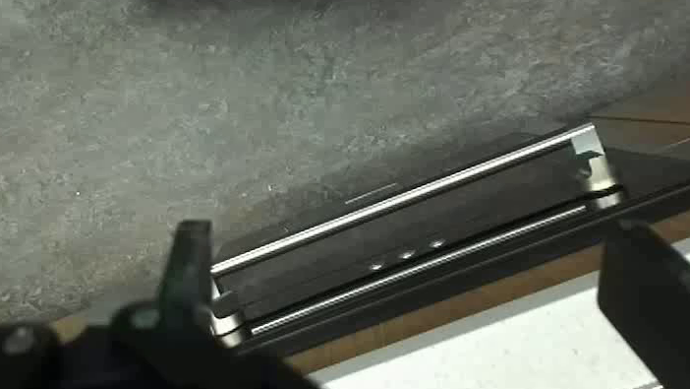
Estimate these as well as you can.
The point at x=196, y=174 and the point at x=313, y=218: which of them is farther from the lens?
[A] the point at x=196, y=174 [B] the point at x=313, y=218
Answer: [A] the point at x=196, y=174
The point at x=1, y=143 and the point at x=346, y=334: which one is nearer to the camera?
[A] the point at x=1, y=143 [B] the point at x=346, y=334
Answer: [B] the point at x=346, y=334
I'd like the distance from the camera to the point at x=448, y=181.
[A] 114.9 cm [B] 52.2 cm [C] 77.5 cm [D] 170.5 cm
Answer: [C] 77.5 cm
